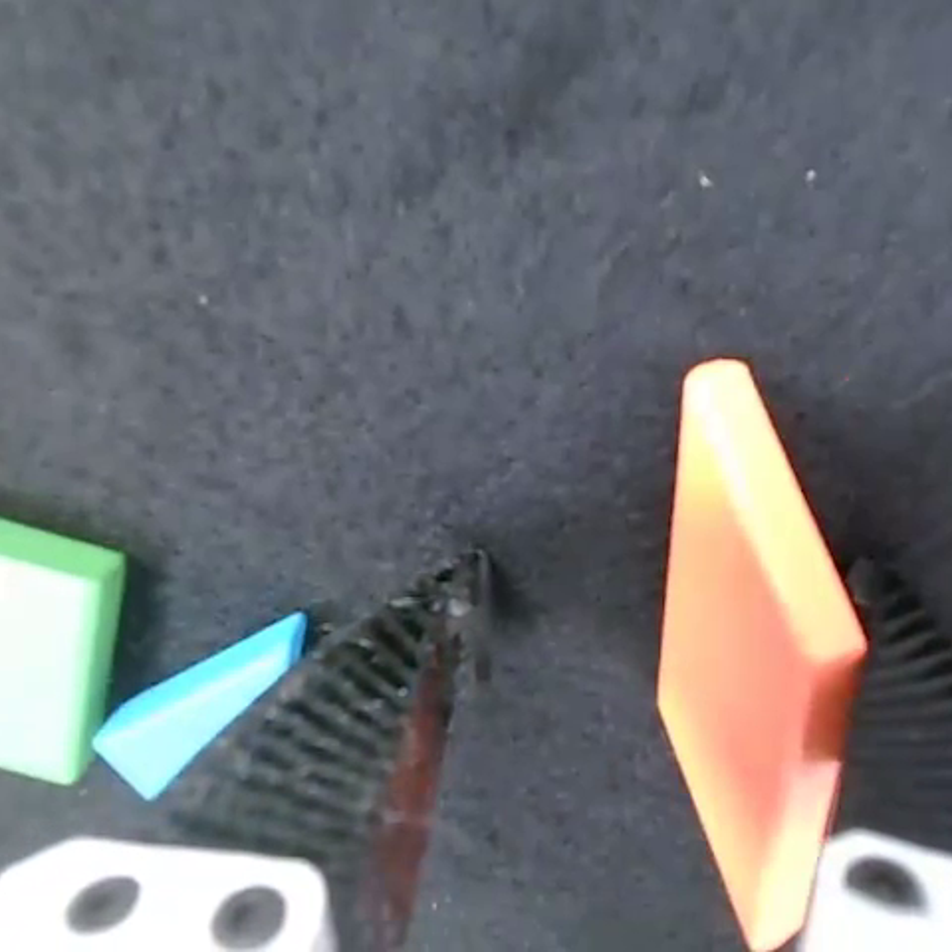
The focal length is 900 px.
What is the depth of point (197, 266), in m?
0.105
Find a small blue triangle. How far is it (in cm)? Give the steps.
Pixel: (199, 705)
Edges: (117, 772), (275, 621)
Apparent size = √((275 − 117)² + (772 − 621)²) = 219 px
Real size ≈ 3.1 cm
Distance from the camera = focal length × real size ÷ apparent size = 900 × 3.1 ÷ 219 = 12.7 cm
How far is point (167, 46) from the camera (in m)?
0.094
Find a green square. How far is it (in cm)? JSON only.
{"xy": [8, 635], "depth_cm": 11.7}
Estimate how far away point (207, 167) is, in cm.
10.0
